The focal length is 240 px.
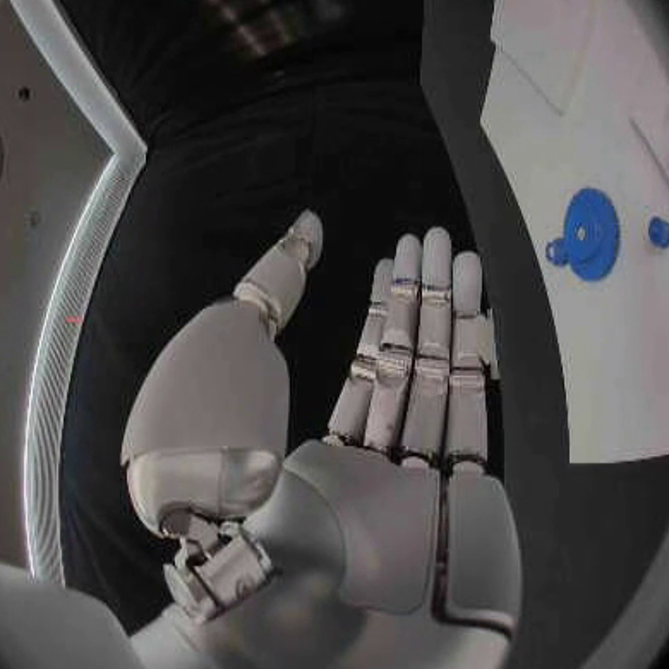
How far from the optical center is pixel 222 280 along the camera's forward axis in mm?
777

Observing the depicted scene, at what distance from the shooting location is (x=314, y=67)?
2.824ft

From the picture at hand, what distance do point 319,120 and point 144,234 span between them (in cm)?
102.1

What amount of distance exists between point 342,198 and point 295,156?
0.278 meters

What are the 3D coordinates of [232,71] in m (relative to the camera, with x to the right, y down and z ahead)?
(-0.530, -1.127, 0.854)

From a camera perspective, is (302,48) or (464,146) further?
(302,48)

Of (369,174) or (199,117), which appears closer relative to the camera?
(369,174)

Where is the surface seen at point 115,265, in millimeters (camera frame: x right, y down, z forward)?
(-1282, -303, 975)

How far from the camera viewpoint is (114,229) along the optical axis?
3.445ft

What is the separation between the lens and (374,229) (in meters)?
0.693

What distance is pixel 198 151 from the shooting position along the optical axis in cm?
97.9

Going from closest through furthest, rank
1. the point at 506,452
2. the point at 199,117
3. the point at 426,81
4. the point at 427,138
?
the point at 506,452
the point at 426,81
the point at 427,138
the point at 199,117

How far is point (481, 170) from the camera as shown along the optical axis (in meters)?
0.326

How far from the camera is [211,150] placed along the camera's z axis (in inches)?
37.45

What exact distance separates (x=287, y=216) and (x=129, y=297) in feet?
2.936

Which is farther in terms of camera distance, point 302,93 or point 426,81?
point 302,93

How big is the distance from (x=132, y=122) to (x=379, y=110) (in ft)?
5.081

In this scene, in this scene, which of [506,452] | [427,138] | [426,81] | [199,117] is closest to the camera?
[506,452]

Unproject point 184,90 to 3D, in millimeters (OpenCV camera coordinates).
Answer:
(-867, -1141, 884)

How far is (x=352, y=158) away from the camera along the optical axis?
763 millimetres

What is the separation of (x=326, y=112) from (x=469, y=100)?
2.447 ft

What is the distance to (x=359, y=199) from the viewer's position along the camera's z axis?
0.727 meters

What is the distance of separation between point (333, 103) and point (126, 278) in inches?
50.07
